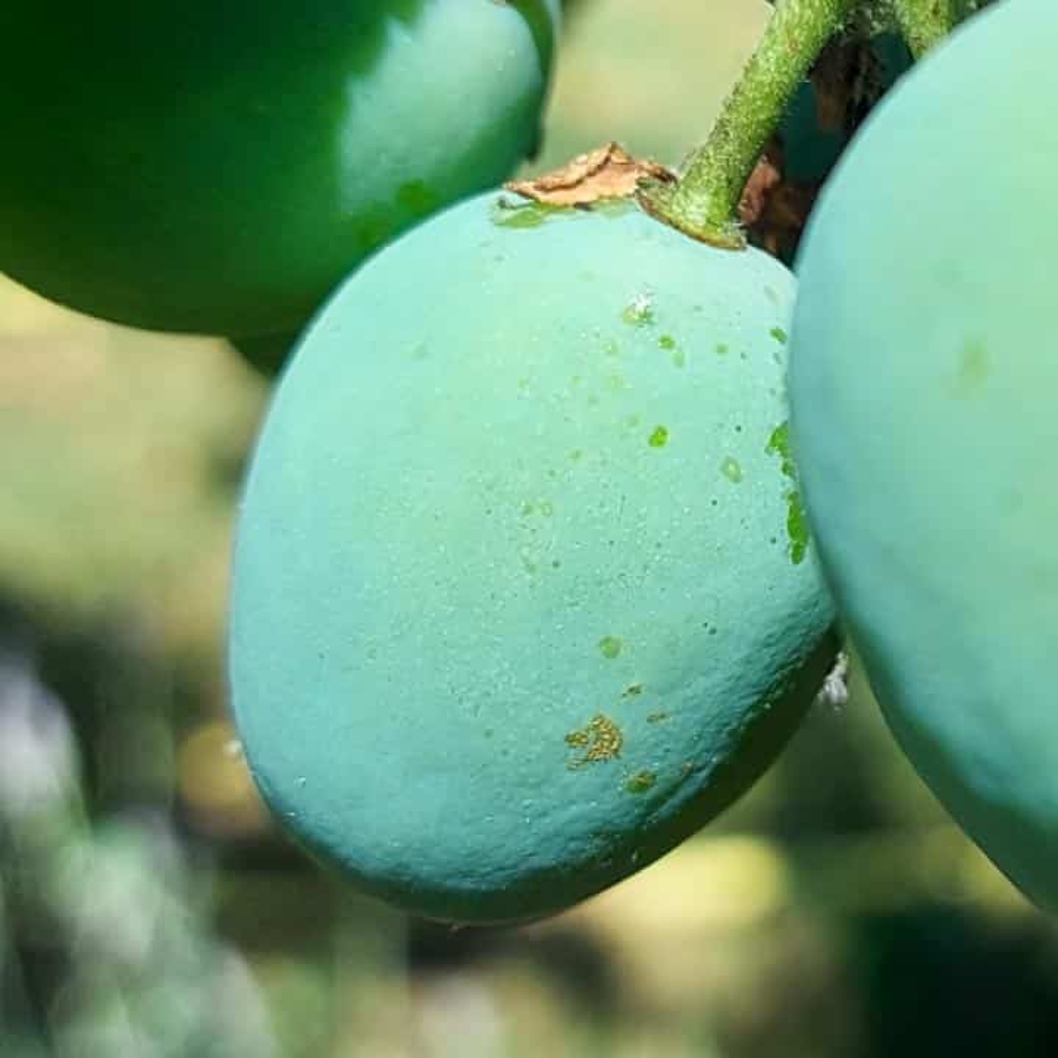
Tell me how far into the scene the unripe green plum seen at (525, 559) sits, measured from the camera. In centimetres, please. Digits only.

11.0

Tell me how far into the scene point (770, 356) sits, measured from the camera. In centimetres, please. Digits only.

11.2

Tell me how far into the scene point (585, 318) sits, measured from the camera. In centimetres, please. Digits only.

11.1

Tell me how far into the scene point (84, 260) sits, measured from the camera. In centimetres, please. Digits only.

12.8

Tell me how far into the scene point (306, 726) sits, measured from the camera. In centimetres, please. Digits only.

11.6

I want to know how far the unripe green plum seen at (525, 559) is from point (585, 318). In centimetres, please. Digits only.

0.9

